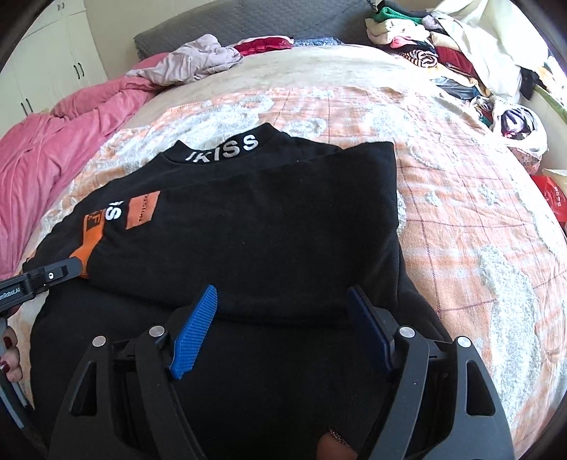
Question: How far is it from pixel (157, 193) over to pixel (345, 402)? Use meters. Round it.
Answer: 0.25 meters

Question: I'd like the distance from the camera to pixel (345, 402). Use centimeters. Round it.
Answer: 9 centimeters

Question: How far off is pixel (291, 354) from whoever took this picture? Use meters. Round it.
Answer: 0.11 meters

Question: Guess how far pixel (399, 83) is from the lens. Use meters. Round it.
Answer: 0.40 meters

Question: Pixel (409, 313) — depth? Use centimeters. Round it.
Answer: 10 centimeters

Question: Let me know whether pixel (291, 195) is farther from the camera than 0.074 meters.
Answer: yep

